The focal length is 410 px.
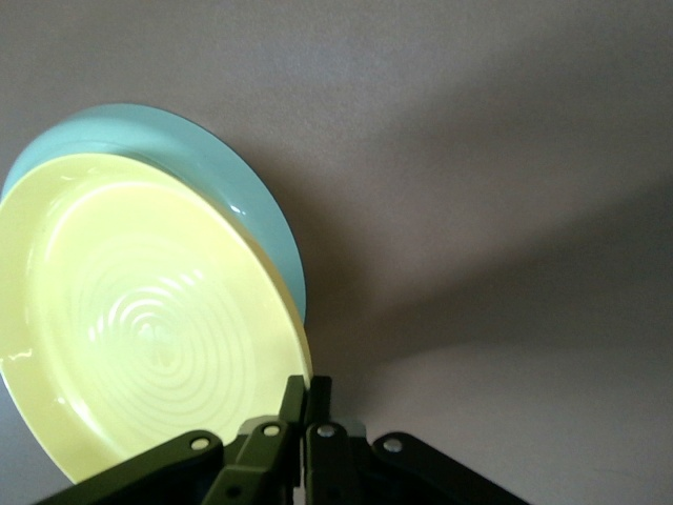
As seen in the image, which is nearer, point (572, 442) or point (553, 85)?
point (553, 85)

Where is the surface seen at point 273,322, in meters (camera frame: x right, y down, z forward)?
(-0.026, 0.028, 0.165)

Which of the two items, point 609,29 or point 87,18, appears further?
point 87,18

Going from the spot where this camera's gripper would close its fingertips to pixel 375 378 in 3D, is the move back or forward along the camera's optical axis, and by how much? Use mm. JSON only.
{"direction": "forward", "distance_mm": 51}

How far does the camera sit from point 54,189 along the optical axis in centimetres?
17.2

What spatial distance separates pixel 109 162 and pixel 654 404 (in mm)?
253

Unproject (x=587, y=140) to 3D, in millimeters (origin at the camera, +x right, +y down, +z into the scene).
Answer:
(95, -43, 154)

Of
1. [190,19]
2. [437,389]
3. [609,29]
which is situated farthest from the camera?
[437,389]

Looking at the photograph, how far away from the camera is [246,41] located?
0.576 feet

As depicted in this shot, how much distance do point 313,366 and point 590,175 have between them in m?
0.16

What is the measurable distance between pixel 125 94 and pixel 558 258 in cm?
21.6

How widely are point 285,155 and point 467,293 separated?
4.13 inches

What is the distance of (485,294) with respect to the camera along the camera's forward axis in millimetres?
184

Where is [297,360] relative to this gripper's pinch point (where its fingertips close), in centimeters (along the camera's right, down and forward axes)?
(-0.6, -1.7, 0.0)

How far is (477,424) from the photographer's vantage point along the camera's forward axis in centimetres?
20.8

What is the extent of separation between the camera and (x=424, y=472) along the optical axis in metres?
0.10

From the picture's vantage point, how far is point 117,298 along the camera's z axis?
7.41 inches

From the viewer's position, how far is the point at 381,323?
0.666 feet

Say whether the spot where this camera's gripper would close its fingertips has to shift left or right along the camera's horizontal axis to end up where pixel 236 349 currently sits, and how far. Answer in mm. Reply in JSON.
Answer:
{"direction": "left", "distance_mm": 34}

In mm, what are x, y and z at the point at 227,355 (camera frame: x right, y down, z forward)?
(-49, 44, 178)

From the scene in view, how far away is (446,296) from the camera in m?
0.19

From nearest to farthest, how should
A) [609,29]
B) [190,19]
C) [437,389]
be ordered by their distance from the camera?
1. [609,29]
2. [190,19]
3. [437,389]

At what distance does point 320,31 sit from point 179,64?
0.228ft

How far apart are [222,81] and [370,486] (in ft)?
0.56

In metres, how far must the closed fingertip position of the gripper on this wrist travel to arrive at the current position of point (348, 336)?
0.05

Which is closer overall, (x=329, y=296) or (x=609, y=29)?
(x=609, y=29)

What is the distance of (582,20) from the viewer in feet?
0.47
